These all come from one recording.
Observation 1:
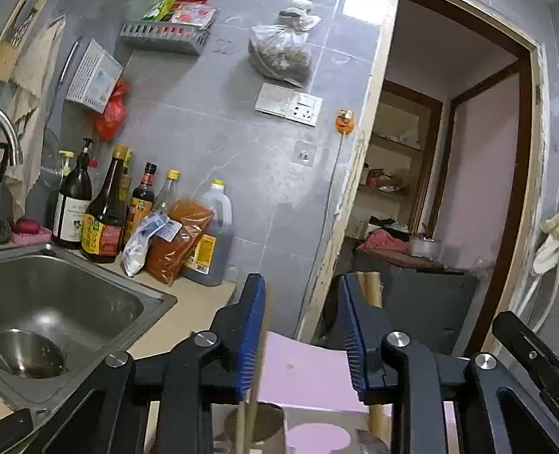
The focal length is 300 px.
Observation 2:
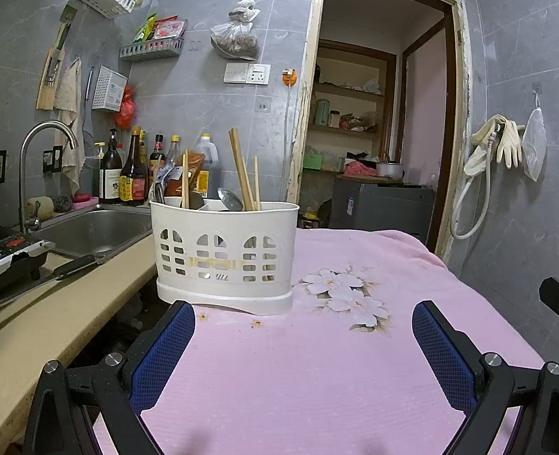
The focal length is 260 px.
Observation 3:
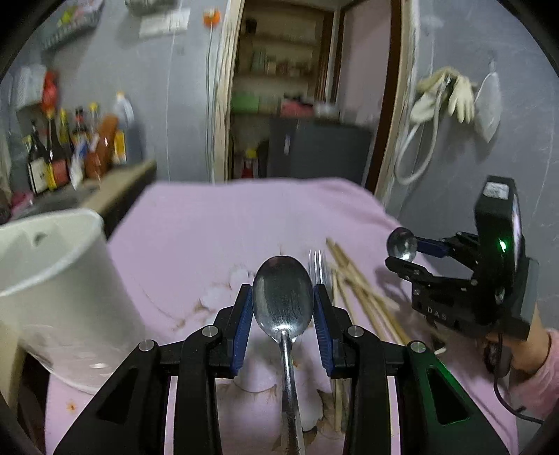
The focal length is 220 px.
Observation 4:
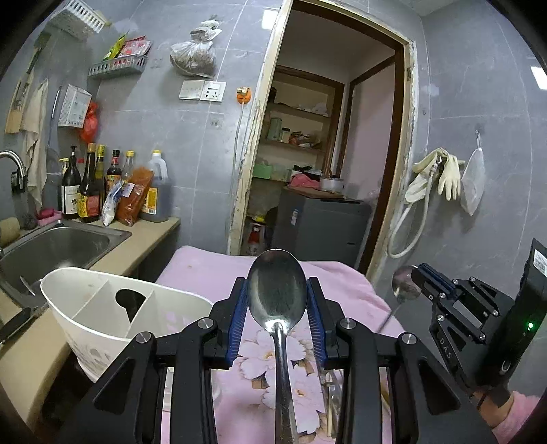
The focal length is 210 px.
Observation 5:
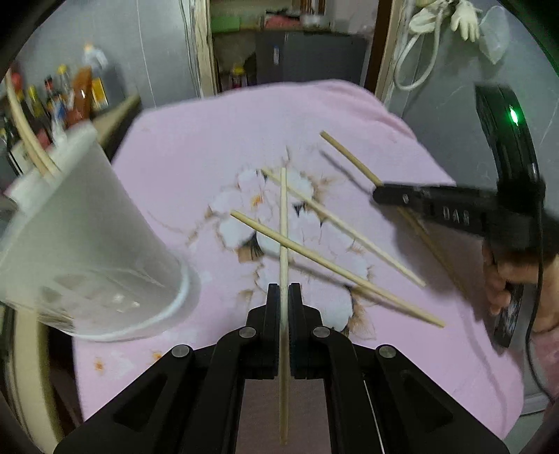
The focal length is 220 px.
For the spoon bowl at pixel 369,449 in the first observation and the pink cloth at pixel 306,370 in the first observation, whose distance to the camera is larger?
pink cloth
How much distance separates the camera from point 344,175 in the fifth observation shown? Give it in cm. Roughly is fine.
22
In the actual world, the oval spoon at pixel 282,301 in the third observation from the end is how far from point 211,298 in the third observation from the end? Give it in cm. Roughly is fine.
11
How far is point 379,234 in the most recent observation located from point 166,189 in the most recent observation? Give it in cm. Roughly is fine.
22
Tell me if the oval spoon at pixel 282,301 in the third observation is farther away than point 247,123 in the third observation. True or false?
False.
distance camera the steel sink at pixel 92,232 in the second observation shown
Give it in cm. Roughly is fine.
67
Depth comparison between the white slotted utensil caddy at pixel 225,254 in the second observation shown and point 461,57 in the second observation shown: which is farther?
point 461,57 in the second observation shown
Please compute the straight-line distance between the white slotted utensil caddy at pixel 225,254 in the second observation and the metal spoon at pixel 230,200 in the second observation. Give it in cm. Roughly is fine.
6
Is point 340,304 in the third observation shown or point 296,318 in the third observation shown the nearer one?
point 296,318 in the third observation shown
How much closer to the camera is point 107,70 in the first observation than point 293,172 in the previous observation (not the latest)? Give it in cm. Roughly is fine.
137
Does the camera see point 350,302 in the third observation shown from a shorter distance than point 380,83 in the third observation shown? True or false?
True.
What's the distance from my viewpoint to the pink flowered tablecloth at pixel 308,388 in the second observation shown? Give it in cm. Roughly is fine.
19
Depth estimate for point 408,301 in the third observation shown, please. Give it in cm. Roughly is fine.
21
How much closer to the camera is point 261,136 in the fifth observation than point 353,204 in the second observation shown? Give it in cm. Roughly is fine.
112
